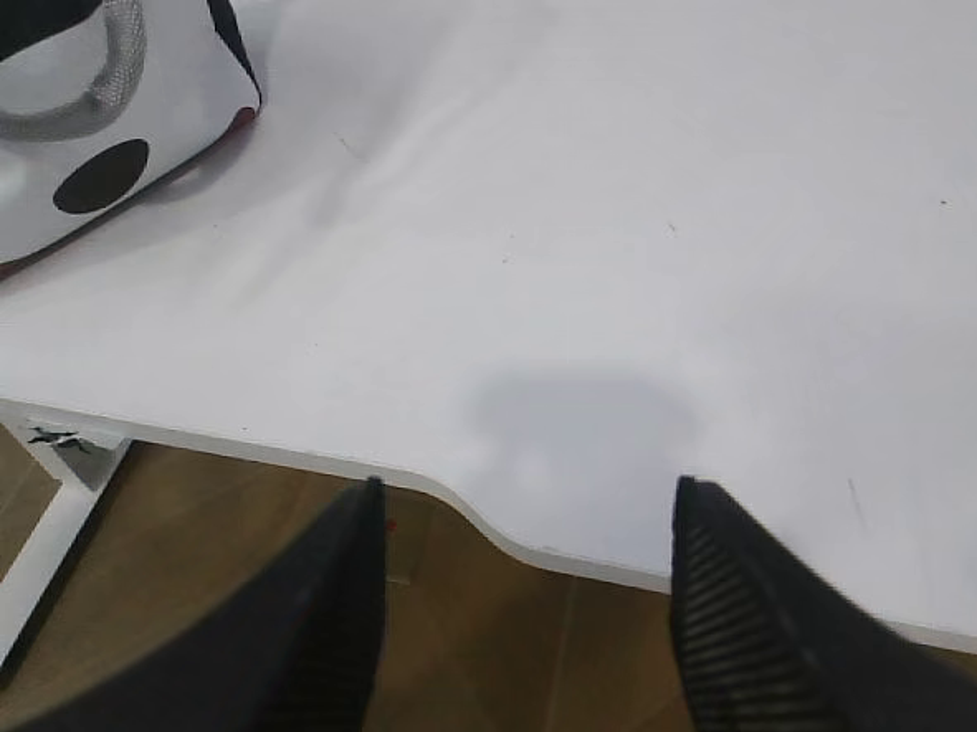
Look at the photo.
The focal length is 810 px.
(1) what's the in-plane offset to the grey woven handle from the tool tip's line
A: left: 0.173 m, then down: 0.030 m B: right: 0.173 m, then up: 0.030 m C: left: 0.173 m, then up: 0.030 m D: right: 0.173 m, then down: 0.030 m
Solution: C
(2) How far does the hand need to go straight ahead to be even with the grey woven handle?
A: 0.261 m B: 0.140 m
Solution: A
